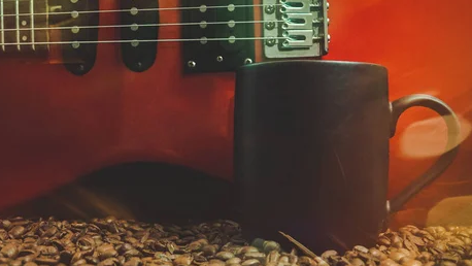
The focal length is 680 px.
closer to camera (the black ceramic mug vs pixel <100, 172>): The black ceramic mug.
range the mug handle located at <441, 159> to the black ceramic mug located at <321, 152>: 77 millimeters.
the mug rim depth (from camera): 356 millimeters.
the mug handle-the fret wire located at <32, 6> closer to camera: The mug handle.
